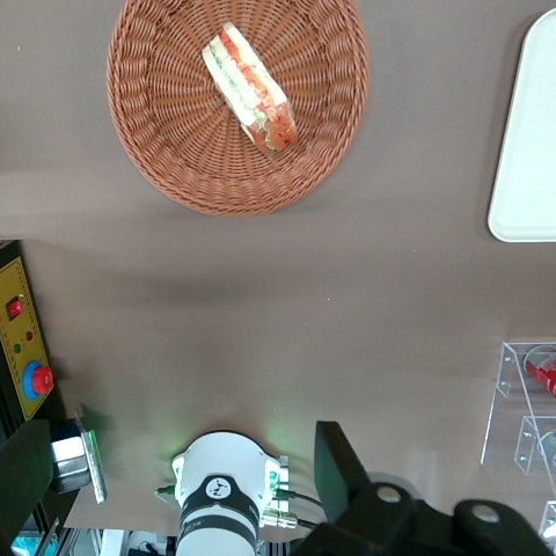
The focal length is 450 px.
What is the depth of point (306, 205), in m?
0.609
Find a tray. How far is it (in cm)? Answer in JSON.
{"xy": [547, 129], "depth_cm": 54.0}
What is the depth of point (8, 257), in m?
0.646
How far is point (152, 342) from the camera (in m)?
0.723
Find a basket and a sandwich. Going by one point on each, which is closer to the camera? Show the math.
Basket: pixel (165, 132), depth ≈ 57.7 cm
Sandwich: pixel (248, 87), depth ≈ 46.1 cm
Depths: 46.1 < 57.7
Closer: sandwich
